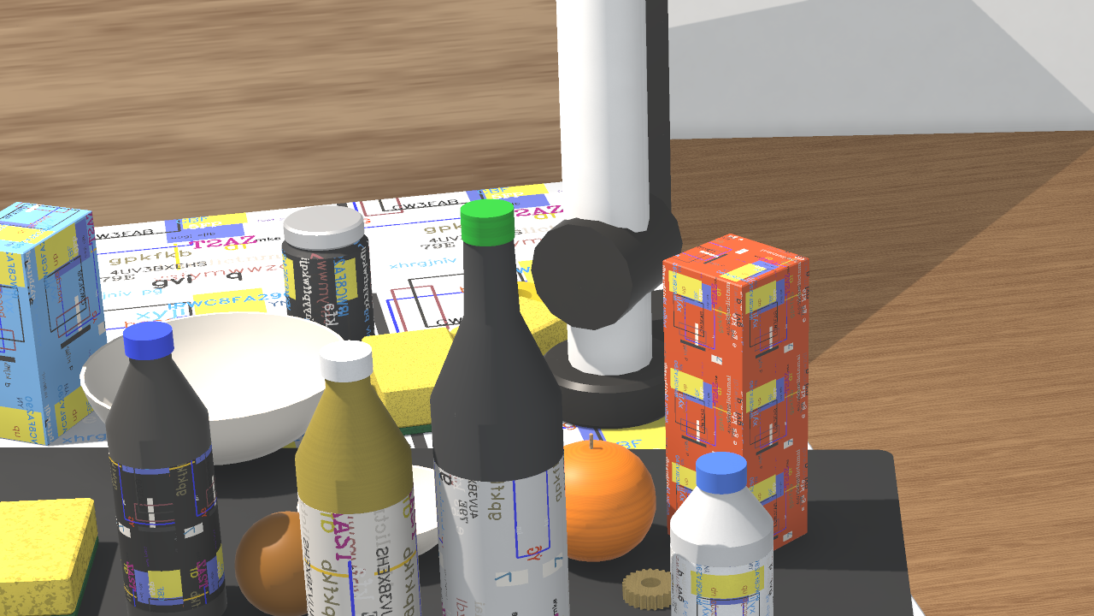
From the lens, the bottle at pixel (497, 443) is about one hundred thirty-four centimetres away.
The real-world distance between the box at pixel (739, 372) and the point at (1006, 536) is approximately two hundred eight centimetres.
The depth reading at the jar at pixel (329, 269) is one hundred eighty-one centimetres.
